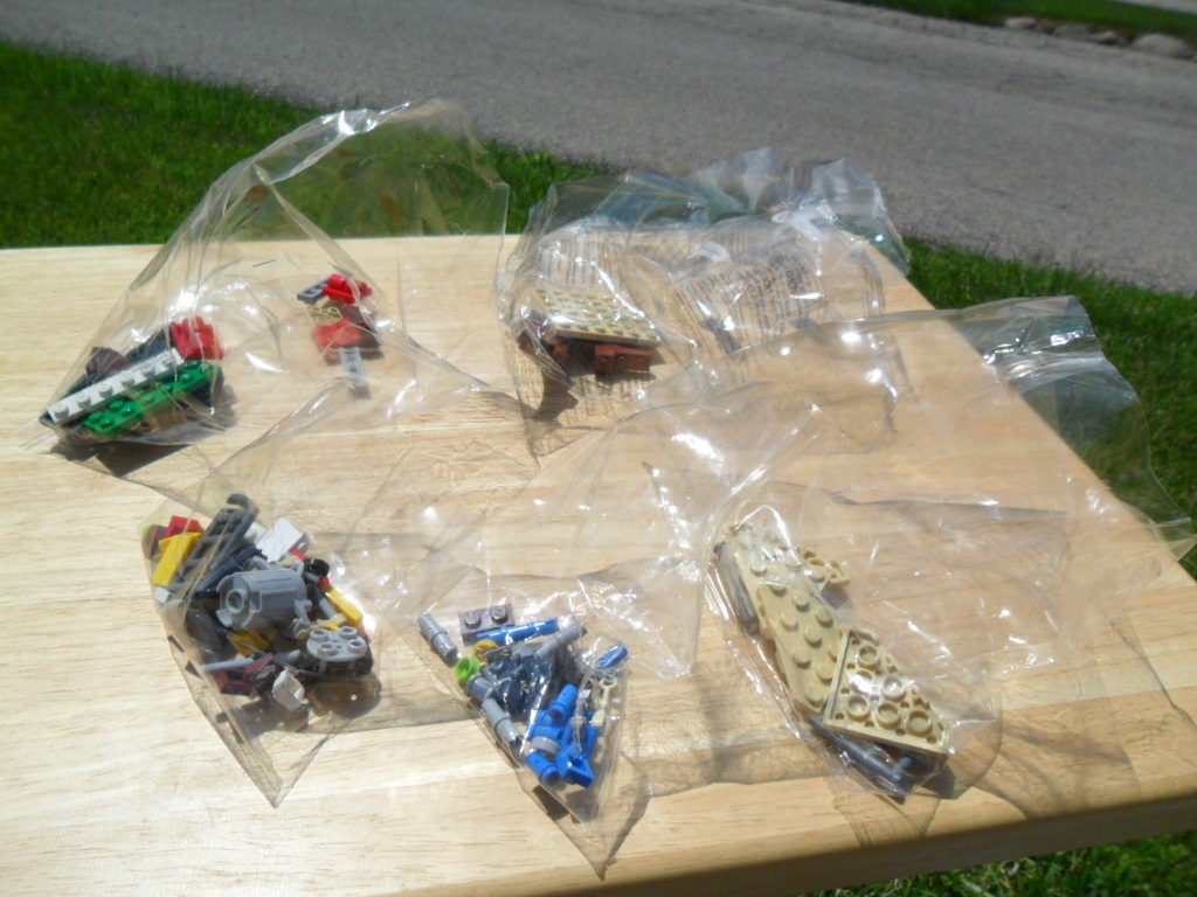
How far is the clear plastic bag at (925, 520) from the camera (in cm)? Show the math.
Endpoints: (964, 308), (960, 789)
True size ≈ 14.4 cm
Apparent size = √((964 - 960)² + (789 - 308)²) = 481 px
Focal length ≈ 930 px
Distance from the camera = focal length · true size / apparent size = 930 · 14.4 / 481 = 27.8 cm
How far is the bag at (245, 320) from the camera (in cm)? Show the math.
Endpoints: (38, 414), (497, 257)
True size ≈ 18.1 cm
Apparent size = √((497 - 38)² + (414 - 257)²) = 485 px
Distance from the camera = focal length · true size / apparent size = 930 · 18.1 / 485 = 34.7 cm
